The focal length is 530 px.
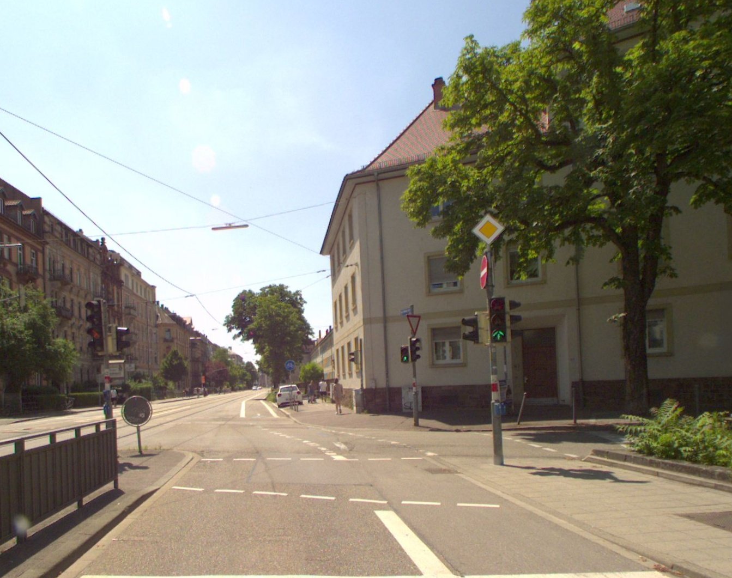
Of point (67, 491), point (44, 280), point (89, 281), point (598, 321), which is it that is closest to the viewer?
point (67, 491)

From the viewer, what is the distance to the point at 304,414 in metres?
26.0

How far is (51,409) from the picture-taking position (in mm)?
35069

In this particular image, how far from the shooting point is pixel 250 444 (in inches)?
503

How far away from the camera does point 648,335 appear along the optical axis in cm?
1770

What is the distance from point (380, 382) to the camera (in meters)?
23.3

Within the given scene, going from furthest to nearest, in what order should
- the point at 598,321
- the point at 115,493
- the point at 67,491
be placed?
the point at 598,321 > the point at 115,493 > the point at 67,491

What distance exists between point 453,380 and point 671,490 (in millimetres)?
15336

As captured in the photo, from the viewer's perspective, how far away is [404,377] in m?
23.1

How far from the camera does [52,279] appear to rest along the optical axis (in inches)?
1873

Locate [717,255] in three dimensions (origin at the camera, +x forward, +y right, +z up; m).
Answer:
(20.51, 11.18, 0.82)

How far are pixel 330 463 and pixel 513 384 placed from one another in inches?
537

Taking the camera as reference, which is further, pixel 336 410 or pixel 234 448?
pixel 336 410

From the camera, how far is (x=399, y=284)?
23.8m

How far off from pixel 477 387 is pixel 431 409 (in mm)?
1990

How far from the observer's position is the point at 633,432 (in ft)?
31.4

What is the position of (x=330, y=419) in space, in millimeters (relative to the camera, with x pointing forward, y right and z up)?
(22163, -1618, -5461)

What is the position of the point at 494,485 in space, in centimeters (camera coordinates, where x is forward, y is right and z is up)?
(804, 187, -290)

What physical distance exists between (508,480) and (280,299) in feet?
152

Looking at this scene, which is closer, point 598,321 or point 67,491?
point 67,491

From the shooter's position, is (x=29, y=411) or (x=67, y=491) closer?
(x=67, y=491)

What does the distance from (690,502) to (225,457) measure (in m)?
7.79

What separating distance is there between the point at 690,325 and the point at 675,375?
5.61 feet
